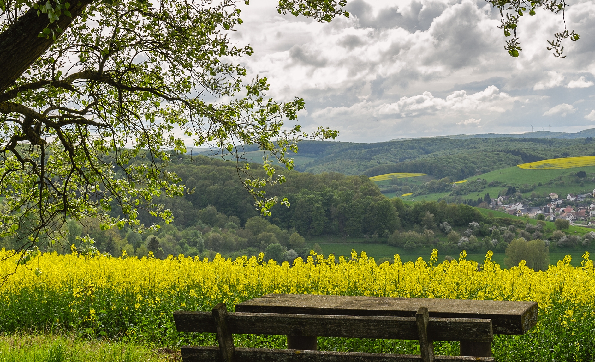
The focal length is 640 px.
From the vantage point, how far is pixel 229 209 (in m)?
38.4

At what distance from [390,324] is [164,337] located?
7.62 m

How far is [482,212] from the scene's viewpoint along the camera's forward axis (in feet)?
201

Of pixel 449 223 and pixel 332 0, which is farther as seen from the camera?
pixel 449 223

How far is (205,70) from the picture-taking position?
8.62m

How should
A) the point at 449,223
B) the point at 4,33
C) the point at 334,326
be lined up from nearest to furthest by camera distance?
the point at 334,326
the point at 4,33
the point at 449,223

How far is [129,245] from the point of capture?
19557mm

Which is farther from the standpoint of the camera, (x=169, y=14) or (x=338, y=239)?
(x=338, y=239)

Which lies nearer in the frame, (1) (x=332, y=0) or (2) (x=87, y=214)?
(1) (x=332, y=0)

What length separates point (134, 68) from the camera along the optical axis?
8.75m

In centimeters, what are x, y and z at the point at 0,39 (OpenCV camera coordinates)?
(-261, -124, 608)

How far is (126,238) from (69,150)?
2065 cm

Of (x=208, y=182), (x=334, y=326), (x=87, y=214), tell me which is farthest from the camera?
(x=208, y=182)

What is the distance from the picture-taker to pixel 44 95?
9.07 metres

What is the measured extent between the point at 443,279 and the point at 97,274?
7.15 m

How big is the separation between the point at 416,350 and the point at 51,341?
553 centimetres

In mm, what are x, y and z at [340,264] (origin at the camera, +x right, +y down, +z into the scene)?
(881, 1686, 12806)

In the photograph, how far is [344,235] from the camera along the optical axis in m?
45.6

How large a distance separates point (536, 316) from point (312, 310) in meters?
2.06

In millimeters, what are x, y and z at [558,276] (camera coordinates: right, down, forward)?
(4495, 1639, 10454)

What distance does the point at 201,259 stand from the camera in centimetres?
1512

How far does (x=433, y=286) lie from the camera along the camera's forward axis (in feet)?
36.8

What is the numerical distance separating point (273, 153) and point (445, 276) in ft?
15.9
